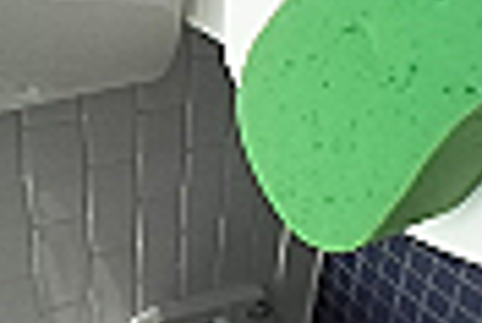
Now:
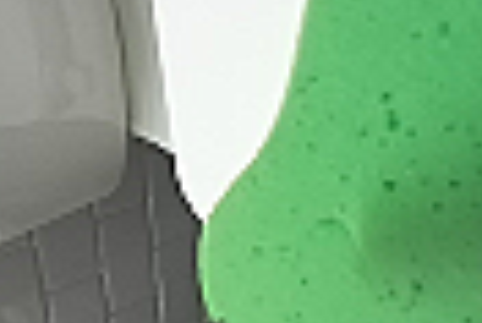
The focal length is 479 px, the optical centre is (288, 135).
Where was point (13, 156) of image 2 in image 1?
[82, 19]
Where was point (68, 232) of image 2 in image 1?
[113, 117]
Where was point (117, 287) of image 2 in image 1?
[149, 178]
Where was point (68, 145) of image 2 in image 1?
[129, 21]
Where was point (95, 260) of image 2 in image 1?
[133, 148]
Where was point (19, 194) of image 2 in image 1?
[81, 57]
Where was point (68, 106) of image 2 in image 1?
out of view
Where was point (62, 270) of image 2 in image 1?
[104, 151]
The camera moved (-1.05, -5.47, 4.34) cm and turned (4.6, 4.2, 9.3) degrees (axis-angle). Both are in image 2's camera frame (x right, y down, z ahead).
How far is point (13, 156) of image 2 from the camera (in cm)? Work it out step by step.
Match in image 1: (82, 19)
Lens distortion: small
With the camera's turn undone = (82, 19) rotated by (-4.6, -4.2, -9.3) degrees = (29, 94)
Parallax in y = 94 - 156 = -62 px
Pixels from centre = 94 - 135 = -41 px
Depth = (focal length * move down - pixels from centre * move ahead) / parallax = (479 * (-5.47) - (-41) * 4.34) / (-62) = (-2620.13 - (-177.94)) / (-62) = -2442.19 / (-62) = 39.4 cm
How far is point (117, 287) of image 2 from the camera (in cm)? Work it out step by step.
Match in image 1: (149, 178)
Lens distortion: small
With the camera's turn undone = (149, 178) rotated by (-4.6, -4.2, -9.3) degrees = (121, 244)
Parallax in y = 244 - 287 = -43 px
Pixels from centre = 244 - 135 = 109 px
Depth = (focal length * move down - pixels from centre * move ahead) / parallax = (479 * (-5.47) - 109 * 4.34) / (-43) = (-2620.13 - 473.06) / (-43) = -3093.19 / (-43) = 71.9 cm
